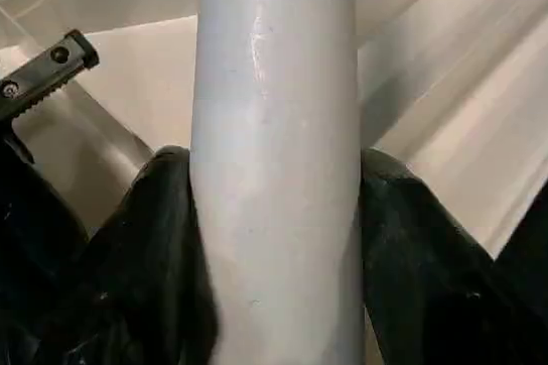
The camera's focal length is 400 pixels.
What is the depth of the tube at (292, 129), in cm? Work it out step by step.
True size ≈ 4.0 cm
Edge pixels: (193, 131), (359, 128)
Size in pixels = √((359 − 193)² + (131 − 128)²) = 166 px
Depth = focal length × true size / size in pixels = 400 × 4.0 / 166 = 9.6 cm
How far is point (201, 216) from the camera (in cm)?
8.9
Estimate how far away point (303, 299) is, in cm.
8.3
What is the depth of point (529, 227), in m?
0.160
